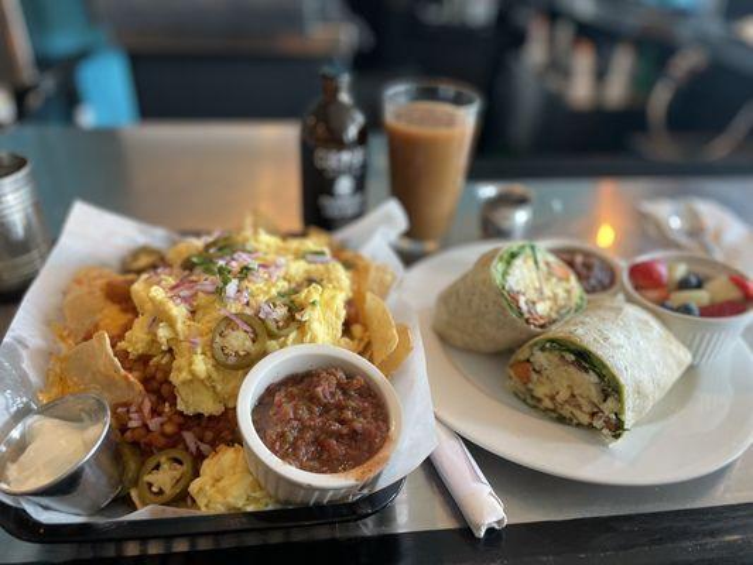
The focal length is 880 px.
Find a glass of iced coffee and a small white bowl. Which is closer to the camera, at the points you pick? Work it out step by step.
Glass of iced coffee: at (428, 153), depth ≈ 68.4 cm
Small white bowl: at (288, 473), depth ≈ 44.0 cm
Depths: 44.0 < 68.4
Closer: small white bowl
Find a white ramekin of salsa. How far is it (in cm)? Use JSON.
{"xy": [317, 423], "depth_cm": 46.6}
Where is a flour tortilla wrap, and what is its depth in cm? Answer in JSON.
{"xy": [601, 367], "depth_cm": 50.8}
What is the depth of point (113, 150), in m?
0.905
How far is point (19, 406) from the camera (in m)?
0.494
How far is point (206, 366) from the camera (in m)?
0.488
